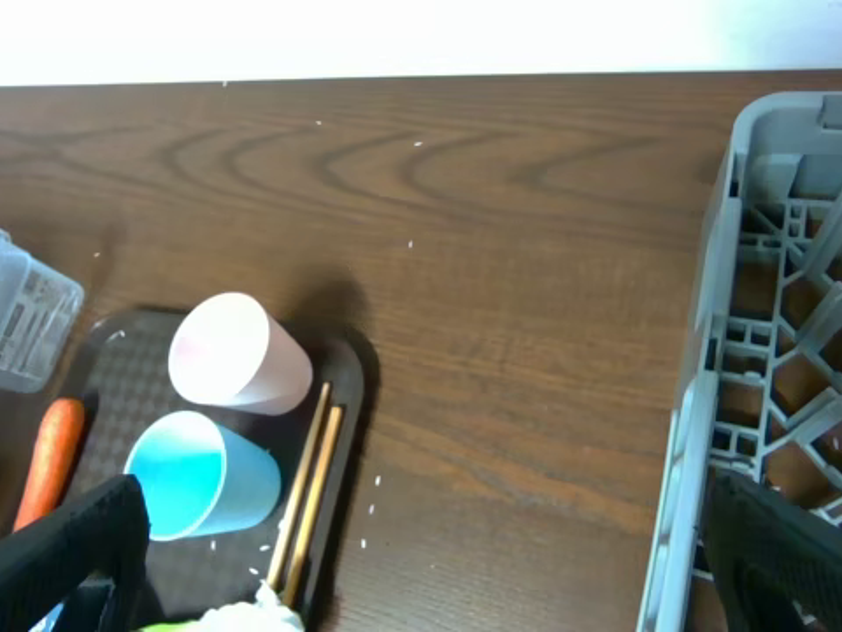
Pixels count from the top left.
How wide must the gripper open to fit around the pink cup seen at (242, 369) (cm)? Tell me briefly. The pink cup seen at (242, 369) is roughly 9.5 centimeters across.
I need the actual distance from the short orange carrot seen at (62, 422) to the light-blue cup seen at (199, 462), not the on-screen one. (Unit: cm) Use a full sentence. The distance of the short orange carrot seen at (62, 422) from the light-blue cup seen at (199, 462) is about 16.8 centimeters.
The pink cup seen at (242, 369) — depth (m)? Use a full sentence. From the lens, the pink cup seen at (242, 369) is about 0.371 meters away.
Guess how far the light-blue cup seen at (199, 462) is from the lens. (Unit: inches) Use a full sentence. The depth of the light-blue cup seen at (199, 462) is 15.5 inches.
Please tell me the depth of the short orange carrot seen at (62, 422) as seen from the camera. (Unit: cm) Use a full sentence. In camera coordinates, the short orange carrot seen at (62, 422) has a depth of 47.3 centimeters.
